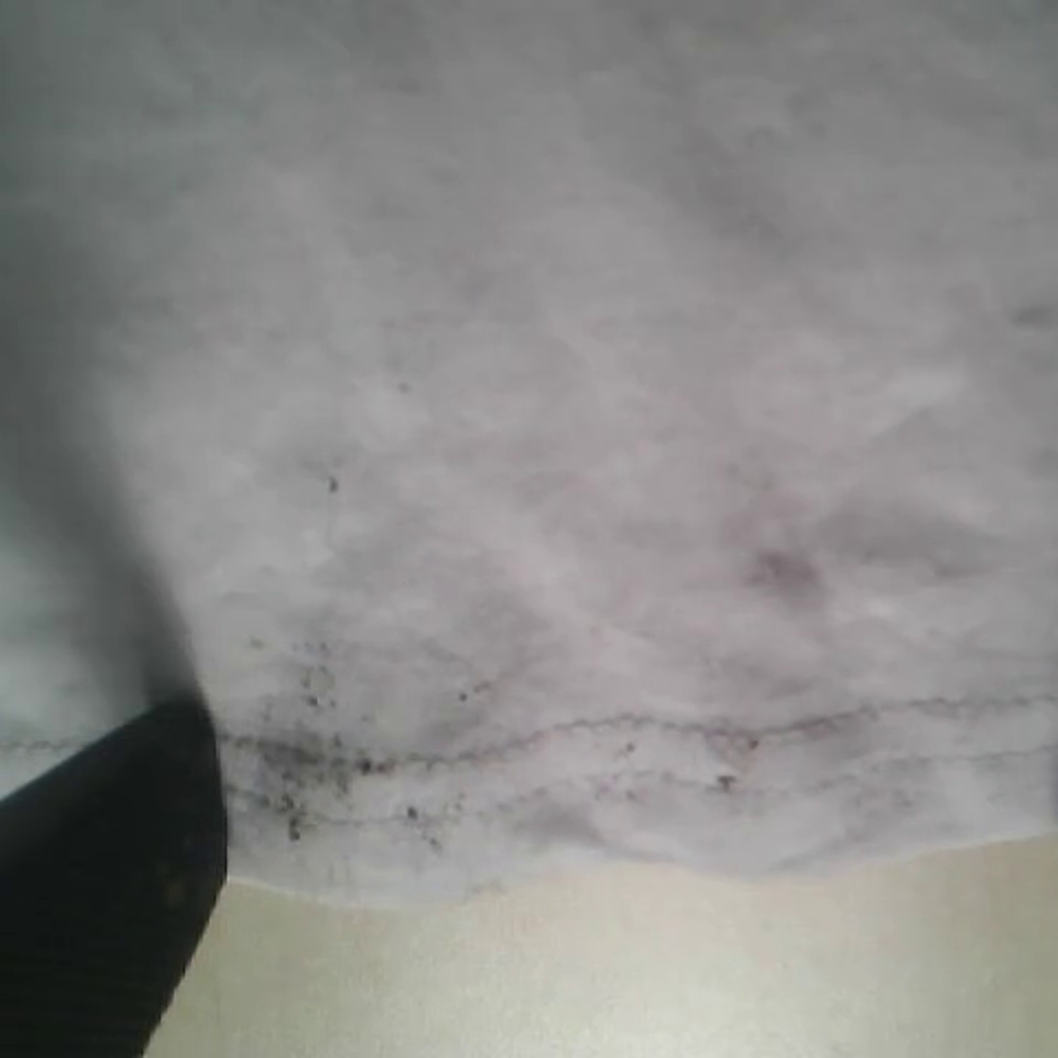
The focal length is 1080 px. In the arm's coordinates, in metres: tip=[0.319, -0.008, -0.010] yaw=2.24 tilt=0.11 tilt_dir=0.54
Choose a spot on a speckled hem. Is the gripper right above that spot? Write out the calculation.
Speckled hem: pixel (653, 748)
Going straight down, the gripper lands at: (661, 771)
Error right in the picture ≈ 0.000 m
Error up in the picture ≈ 0.003 m
Picture right, in the arm's axes = (cos(yaw), sin(yaw)) = (cos(2.24), sin(2.24)) = (-0.620, 0.784)
Picture up, in the arm's axes = (-sin(yaw), cos(yaw)) = (-0.784, -0.620)
Move = error right × picture right + error up × picture up = 0.000 × (-0.620, 0.784) + 0.003 × (-0.784, -0.620) = (-0.002, -0.002) m
New position = tip + move = (0.319, -0.008) + (-0.002, -0.002) = (0.317, -0.010) m
Distance to move = √((-0.002)² + (-0.002)²) = 0.003 m
Lined up (within 0.02 m)? 0.003 < 0.02, so yes
